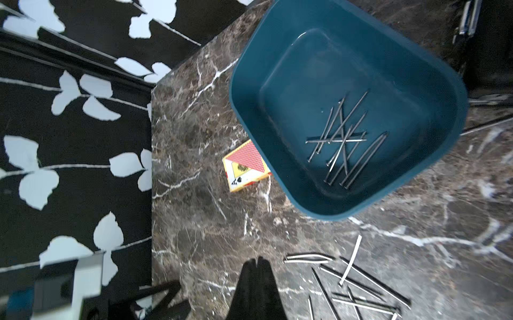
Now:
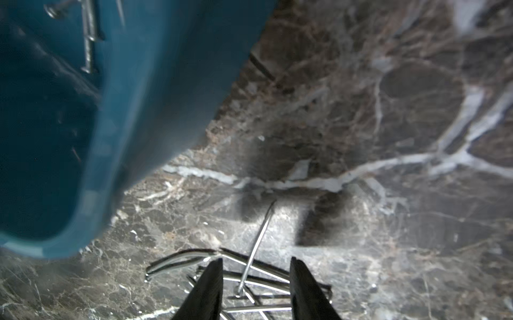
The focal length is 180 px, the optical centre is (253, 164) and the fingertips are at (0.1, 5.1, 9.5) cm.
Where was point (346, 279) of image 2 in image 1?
[420, 302]
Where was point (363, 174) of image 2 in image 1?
[436, 241]
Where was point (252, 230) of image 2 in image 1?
[363, 253]
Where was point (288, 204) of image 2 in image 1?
[390, 245]
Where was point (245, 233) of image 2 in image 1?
[358, 253]
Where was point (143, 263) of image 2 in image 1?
[283, 252]
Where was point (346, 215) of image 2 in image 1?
[424, 260]
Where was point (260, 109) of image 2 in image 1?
[385, 197]
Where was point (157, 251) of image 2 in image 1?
[296, 248]
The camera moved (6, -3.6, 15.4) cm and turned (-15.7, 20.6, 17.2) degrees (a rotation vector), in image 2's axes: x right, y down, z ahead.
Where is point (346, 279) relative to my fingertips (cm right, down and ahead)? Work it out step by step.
In image 1: (420, 302)
Lens distortion: small, but non-square pixels can throw off triangulation
Depth by eye ≈ 10.4 cm
Right of the camera ≈ 5.4 cm
Down from the camera ≈ 6.2 cm
From the fingertips = (right, down, depth) - fingertips = (5.4, 6.2, 10.4) - (0.1, 5.1, 9.5) = (5.3, 1.1, 0.9) cm
Between the fingers? no
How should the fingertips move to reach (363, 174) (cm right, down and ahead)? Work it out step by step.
In image 1: (436, 241)
Lens distortion: small, but non-square pixels can throw off triangulation
Depth by eye ≈ 8.2 cm
Right of the camera = (x - centre x) * depth / focal length = (363 - 253) * 8.2 / 180 = 5.0 cm
Down from the camera = (y - centre y) * depth / focal length = (174 - 164) * 8.2 / 180 = 0.5 cm
From the fingertips = (right, down, depth) - fingertips = (5.0, 0.5, 8.2) - (0.1, 5.1, 9.5) = (4.9, -4.6, -1.3) cm
Between the fingers? no
